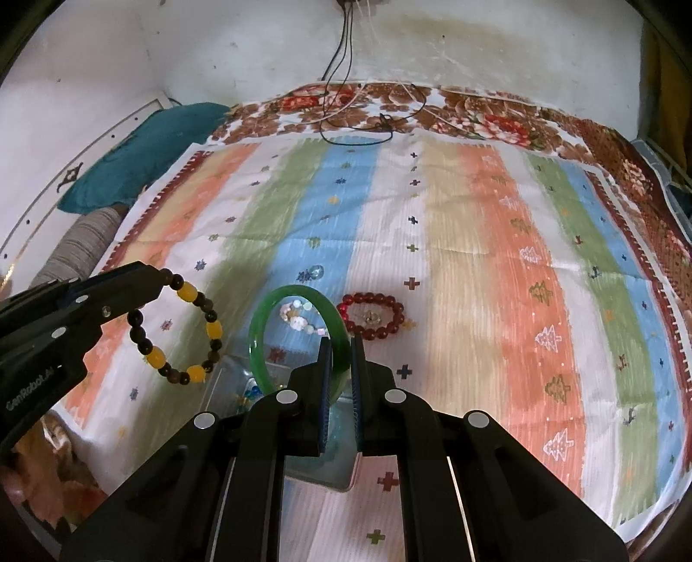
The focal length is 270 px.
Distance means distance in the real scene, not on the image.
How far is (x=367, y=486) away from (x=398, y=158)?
1.859 ft

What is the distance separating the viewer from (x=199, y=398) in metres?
0.255

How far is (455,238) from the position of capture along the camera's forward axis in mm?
363

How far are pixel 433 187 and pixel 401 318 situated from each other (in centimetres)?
27.9

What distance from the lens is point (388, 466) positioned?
0.202 m

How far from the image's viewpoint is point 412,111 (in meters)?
0.656

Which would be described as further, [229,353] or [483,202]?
[483,202]

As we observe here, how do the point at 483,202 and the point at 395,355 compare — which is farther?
the point at 483,202

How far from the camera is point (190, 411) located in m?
0.244

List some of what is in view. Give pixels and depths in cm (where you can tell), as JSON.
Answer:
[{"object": "dark-and-yellow bead bracelet", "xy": [182, 329]}, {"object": "pale bead strand", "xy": [299, 319]}, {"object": "small clear stone", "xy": [317, 272]}, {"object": "striped cloth", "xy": [476, 241], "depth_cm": 35.6}, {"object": "clear box", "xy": [320, 458]}, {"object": "red bead bracelet", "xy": [373, 315]}]

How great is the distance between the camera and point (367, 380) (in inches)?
3.43

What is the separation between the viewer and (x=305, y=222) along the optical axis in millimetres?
424

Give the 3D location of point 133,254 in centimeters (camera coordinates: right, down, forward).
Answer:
(-46.2, -6.1, 44.5)

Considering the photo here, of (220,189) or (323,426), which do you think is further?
(220,189)

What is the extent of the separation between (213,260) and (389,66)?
83.6 centimetres

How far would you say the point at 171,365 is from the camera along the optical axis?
28.2cm

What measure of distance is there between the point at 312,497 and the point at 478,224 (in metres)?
0.425

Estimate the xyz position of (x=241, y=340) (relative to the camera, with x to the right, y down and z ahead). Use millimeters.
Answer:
(-126, 70, 303)
